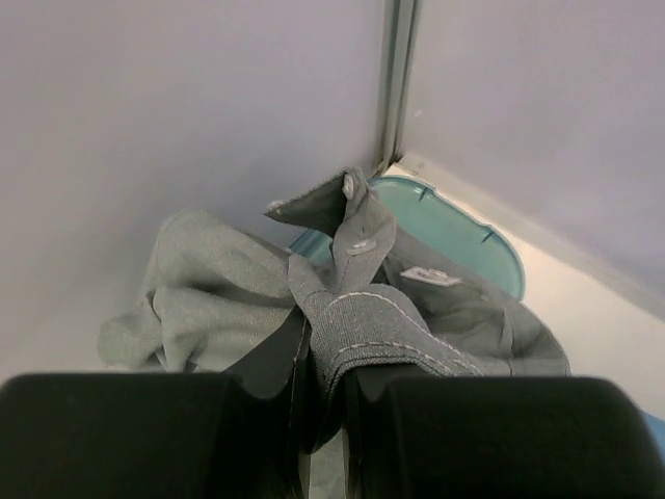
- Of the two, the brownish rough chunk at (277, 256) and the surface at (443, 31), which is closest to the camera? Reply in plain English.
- I don't see any brownish rough chunk in this image.
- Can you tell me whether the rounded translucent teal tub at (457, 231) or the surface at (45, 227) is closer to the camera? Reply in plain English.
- That's the surface at (45, 227).
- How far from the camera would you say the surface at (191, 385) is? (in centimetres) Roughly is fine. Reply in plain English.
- Roughly 3cm.
